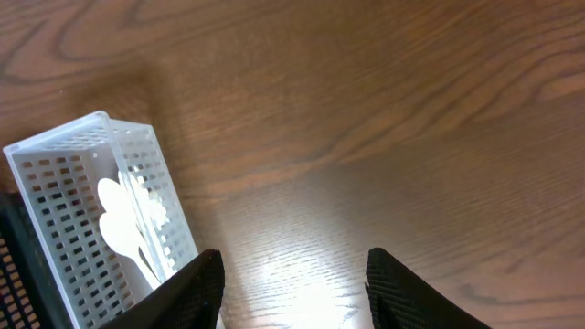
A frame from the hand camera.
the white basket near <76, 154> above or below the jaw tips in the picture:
above
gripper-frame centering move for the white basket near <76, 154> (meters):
left 0.269; down 0.072
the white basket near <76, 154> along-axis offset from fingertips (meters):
0.265
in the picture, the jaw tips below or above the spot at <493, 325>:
above
